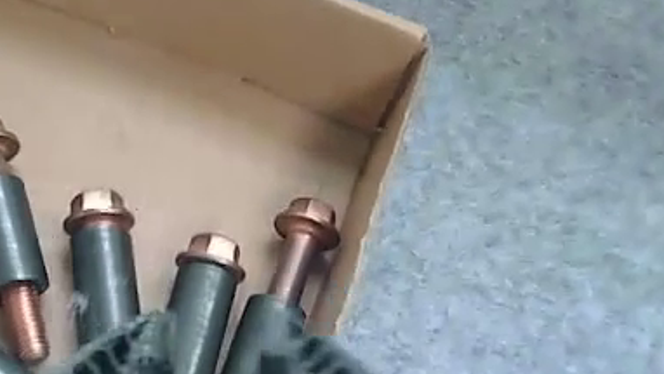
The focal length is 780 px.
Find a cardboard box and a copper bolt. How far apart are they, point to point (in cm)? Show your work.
Cardboard box: at (159, 68), depth ≈ 27.1 cm
Copper bolt: at (306, 225), depth ≈ 23.3 cm
Difference in the image plane ≈ 7.1 cm
Depth difference = 27.1 - 23.3 = 3.8 cm
Distance = √(difference in the image plane² + depth difference²) = √(7.1² + 3.8²) = 8.1 cm
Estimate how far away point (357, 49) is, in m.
0.238
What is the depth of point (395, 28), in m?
0.226
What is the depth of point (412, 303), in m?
0.244
